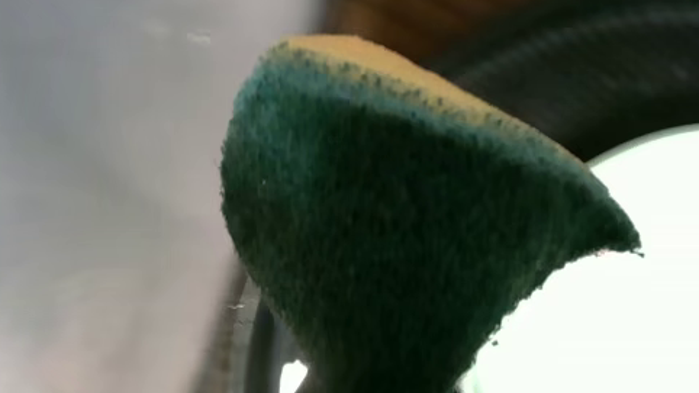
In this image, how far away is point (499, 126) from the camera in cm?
6.6

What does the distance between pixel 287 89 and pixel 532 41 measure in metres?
0.14

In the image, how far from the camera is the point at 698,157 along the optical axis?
183mm

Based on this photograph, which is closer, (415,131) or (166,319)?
(415,131)

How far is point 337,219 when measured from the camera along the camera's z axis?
0.207 feet

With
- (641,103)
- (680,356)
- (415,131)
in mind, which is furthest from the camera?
(680,356)

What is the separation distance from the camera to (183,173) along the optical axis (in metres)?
0.19

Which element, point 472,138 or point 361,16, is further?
point 361,16

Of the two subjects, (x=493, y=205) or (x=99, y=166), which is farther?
(x=99, y=166)

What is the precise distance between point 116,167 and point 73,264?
0.05 m

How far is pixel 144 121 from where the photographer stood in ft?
0.62

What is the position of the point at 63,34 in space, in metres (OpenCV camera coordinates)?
(-0.107, -0.061, 0.182)

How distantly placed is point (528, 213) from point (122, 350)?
0.659 ft

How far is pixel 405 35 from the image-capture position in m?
0.18

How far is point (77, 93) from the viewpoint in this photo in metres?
0.19

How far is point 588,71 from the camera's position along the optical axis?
17.6 centimetres

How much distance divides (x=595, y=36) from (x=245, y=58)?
0.13 m

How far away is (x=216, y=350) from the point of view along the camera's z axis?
208 millimetres

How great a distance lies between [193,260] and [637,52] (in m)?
0.20

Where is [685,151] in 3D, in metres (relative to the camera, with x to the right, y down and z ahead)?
(0.137, -0.018, 0.183)

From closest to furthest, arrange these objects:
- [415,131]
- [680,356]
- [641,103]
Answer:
[415,131]
[641,103]
[680,356]

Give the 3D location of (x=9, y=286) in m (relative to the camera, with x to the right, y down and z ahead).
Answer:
(-0.142, 0.038, 0.204)

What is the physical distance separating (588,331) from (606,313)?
0.01 metres
